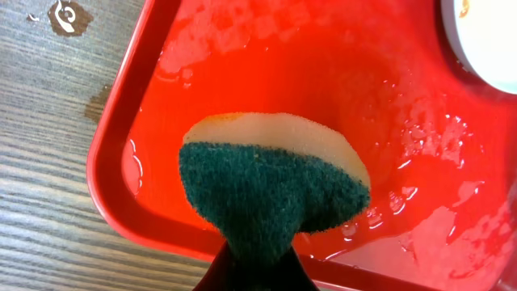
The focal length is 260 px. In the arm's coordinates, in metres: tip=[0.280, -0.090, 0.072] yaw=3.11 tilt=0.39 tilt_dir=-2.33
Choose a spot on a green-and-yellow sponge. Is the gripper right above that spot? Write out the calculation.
Green-and-yellow sponge: at (271, 182)
Where the gripper would land: (224, 175)
Offset right in the image ≈ -0.003 m
Offset up in the image ≈ 0.029 m (as if seen from straight overhead; perspective puts the point's pixel below the landing spot)
Image right, in the arm's axes = (cos(yaw), sin(yaw)) = (cos(3.11), sin(3.11)) = (-1.000, 0.032)
Image up, in the arm's axes = (-sin(yaw), cos(yaw)) = (-0.032, -1.000)
Move = offset right × image right + offset up × image up = -0.003 × (-1.000, 0.032) + 0.029 × (-0.032, -1.000) = (0.002, -0.029) m
New position = tip + move = (0.280, -0.090) + (0.002, -0.029) = (0.282, -0.119) m
Length of the move = √(0.002² + (-0.029)²) = 0.029 m
Lined up (within 0.02 m)? 0.029 ≥ 0.02, so no
